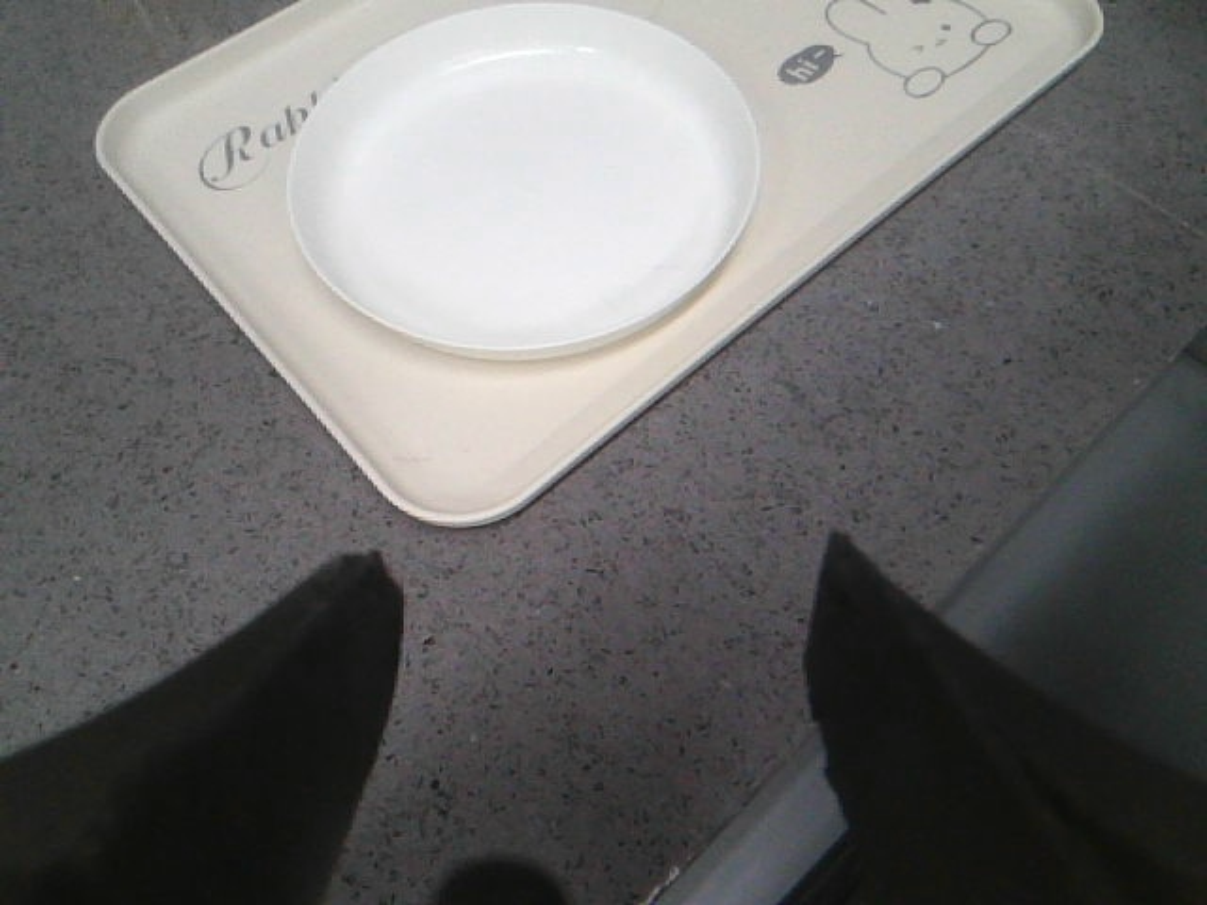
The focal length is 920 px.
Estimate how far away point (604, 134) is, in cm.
39.0
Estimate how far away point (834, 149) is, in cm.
38.6
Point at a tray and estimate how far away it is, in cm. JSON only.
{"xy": [864, 114], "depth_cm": 39.5}
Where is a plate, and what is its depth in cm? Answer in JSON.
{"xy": [525, 178], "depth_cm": 38.0}
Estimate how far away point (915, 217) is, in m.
0.368
